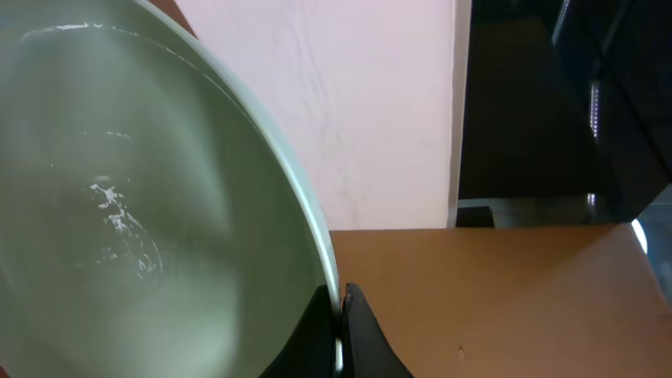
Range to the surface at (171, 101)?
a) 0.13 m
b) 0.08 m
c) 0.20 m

a

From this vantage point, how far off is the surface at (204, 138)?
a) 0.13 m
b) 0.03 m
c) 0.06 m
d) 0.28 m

a

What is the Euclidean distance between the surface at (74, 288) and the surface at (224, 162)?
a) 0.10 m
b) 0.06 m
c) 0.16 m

a

